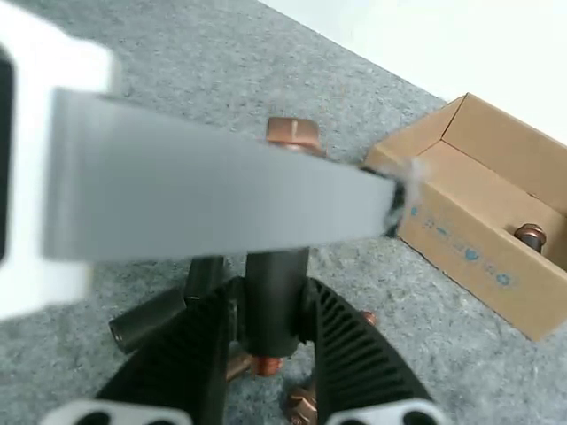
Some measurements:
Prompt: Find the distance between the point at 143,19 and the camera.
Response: Around 43.8 cm.

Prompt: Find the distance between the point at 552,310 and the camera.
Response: Around 22.3 cm.

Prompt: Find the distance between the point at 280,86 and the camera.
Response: Around 39.7 cm.

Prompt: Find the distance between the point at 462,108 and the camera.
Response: Around 35.3 cm.

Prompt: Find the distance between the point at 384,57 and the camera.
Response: Around 46.7 cm.

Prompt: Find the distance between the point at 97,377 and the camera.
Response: Around 18.1 cm.

